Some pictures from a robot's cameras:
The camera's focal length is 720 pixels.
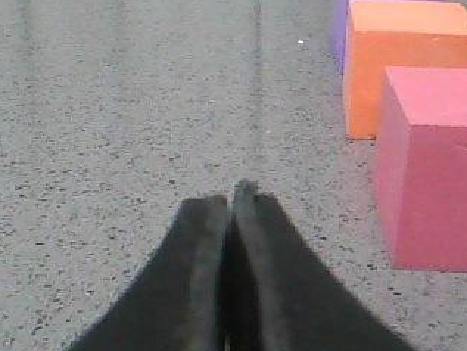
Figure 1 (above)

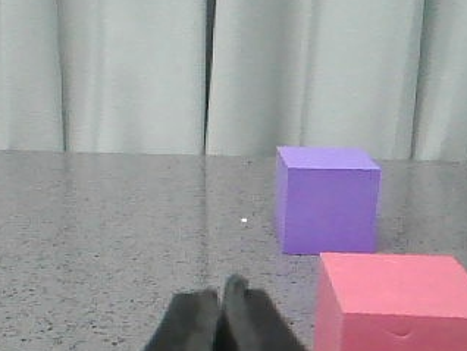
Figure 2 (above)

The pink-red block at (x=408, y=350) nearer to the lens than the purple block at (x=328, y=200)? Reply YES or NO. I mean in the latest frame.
YES.

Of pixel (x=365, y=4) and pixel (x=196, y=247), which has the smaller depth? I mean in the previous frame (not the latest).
Pixel (x=196, y=247).

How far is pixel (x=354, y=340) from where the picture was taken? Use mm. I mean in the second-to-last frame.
79 mm.

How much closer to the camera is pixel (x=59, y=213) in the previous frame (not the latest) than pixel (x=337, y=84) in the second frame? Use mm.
402 mm.

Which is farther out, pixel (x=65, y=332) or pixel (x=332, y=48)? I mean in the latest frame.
Pixel (x=332, y=48).

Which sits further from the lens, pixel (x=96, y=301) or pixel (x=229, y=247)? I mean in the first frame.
Pixel (x=96, y=301).

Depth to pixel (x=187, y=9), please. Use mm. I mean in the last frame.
700 mm.

